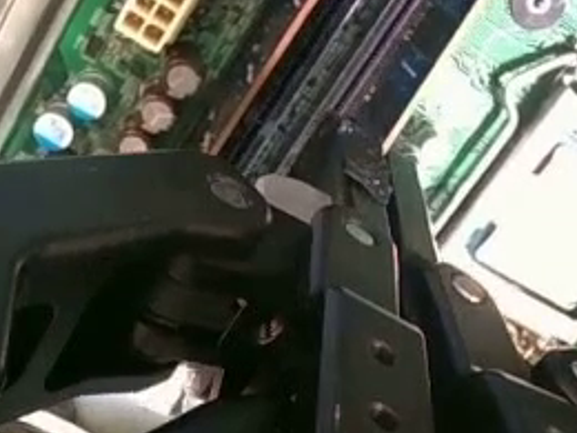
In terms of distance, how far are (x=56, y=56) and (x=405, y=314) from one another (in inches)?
3.97

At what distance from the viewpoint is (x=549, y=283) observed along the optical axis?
207 millimetres

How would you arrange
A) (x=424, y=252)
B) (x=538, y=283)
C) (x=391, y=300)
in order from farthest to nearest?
(x=538, y=283) → (x=424, y=252) → (x=391, y=300)

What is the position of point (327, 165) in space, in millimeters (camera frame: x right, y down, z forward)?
(6, -8, 144)

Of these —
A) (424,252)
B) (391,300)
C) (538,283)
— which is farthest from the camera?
(538,283)

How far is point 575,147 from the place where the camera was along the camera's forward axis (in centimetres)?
19.4

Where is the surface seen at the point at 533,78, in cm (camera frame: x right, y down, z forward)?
(5.4, -3.0, 19.0)

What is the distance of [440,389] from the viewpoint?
0.353 feet

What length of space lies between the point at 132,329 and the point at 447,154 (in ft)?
0.358

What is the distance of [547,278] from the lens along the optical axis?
0.207m

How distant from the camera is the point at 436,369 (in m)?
0.111

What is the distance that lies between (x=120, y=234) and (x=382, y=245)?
0.043 metres

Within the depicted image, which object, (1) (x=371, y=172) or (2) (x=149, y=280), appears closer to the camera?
(2) (x=149, y=280)

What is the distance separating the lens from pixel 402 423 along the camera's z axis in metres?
0.084

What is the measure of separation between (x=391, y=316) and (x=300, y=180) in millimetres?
39

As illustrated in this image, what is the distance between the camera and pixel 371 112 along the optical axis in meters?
0.184

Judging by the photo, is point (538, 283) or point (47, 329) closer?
point (47, 329)

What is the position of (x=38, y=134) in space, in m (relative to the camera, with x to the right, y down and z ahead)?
(-0.051, -0.017, 0.182)

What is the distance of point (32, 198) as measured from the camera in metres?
0.093

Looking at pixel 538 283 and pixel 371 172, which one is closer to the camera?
pixel 371 172

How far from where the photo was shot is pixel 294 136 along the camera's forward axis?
0.182 m
